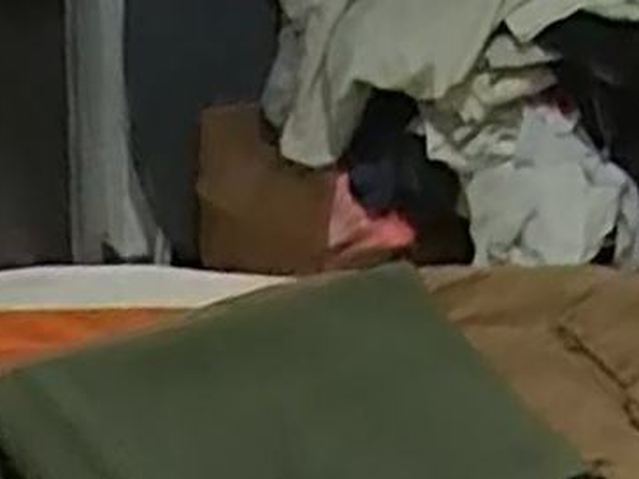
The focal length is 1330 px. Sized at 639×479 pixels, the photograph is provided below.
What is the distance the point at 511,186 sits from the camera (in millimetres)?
1737

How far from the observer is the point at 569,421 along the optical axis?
750 millimetres

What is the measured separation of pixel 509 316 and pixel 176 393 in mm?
245

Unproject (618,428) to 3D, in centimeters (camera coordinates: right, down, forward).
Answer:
(17.1, 10.9, 75.3)

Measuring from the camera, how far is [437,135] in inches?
68.99

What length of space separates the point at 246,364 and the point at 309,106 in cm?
127.9

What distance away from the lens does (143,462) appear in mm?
631

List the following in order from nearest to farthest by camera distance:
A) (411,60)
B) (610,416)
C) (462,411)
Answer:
(462,411)
(610,416)
(411,60)

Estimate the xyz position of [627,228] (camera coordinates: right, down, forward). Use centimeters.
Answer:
(39.7, -1.3, 169.3)

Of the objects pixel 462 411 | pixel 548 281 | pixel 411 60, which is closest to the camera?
pixel 462 411

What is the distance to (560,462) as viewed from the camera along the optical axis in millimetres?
658

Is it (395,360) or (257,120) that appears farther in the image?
(257,120)

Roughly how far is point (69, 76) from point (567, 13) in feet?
4.412

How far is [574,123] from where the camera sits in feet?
5.541

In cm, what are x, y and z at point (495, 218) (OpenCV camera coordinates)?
(23.0, -2.7, 173.4)

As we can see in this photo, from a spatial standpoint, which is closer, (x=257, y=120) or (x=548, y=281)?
(x=548, y=281)

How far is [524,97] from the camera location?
1.692 m

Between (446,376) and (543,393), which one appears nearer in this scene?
(446,376)

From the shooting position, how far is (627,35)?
1643mm

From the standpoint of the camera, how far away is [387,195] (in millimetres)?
1908

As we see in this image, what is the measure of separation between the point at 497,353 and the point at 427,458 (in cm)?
17.0

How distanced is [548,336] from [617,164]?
89.7 cm

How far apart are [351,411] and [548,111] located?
3.614 ft
